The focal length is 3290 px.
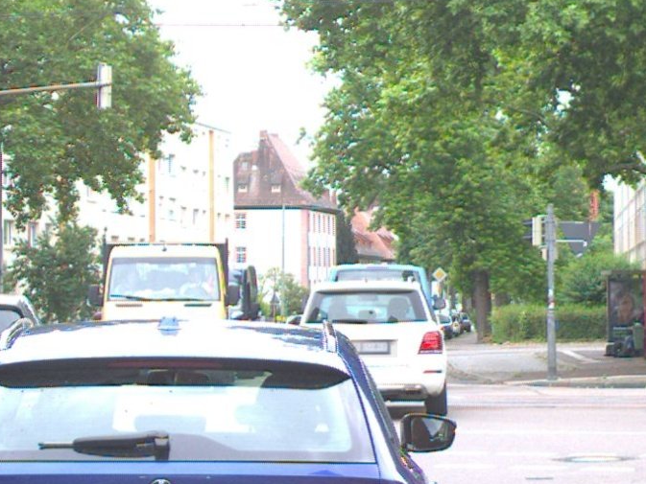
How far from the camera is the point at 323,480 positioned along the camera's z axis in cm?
939

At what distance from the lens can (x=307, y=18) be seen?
63.4 meters

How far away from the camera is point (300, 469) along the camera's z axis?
30.8 feet

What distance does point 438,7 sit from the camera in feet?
233

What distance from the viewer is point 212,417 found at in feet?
30.7
